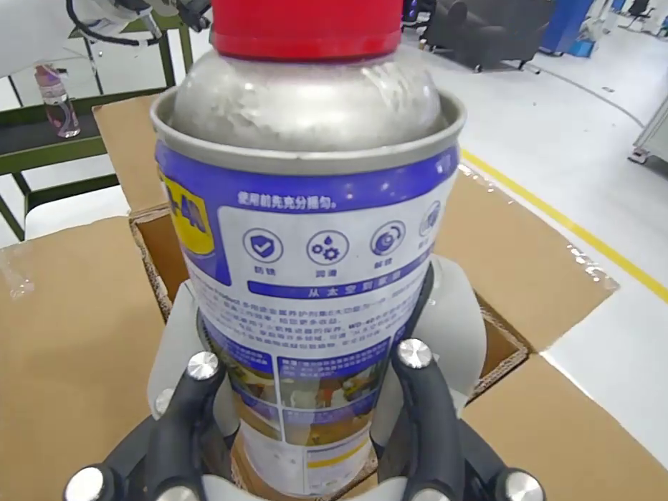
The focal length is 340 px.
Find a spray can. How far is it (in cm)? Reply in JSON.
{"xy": [307, 151], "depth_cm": 5.6}
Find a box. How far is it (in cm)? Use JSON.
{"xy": [74, 312], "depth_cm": 25.1}
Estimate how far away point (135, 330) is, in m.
0.25
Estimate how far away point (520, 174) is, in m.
2.01
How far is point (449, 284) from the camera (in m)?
0.10
